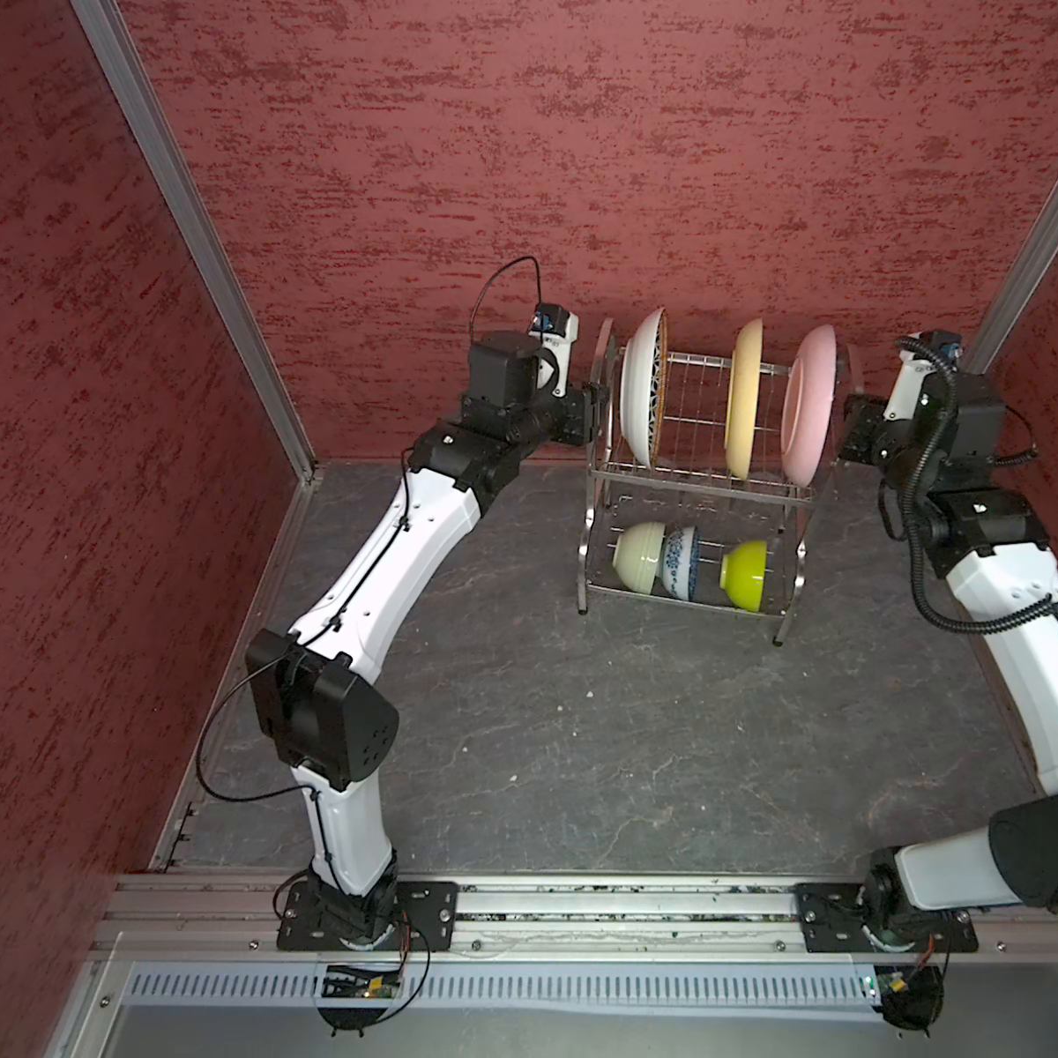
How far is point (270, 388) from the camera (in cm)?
110.3
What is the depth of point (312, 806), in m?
0.561
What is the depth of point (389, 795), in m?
0.850
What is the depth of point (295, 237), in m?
0.925
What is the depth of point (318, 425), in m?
1.201
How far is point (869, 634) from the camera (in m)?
1.004
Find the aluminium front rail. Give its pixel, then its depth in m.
(524, 942), 0.745 m
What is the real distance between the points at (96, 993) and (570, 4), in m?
1.214
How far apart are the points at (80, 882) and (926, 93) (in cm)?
135.9
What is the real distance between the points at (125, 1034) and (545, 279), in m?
1.067
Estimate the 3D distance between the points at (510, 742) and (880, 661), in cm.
57.1
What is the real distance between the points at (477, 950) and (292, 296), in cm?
94.5
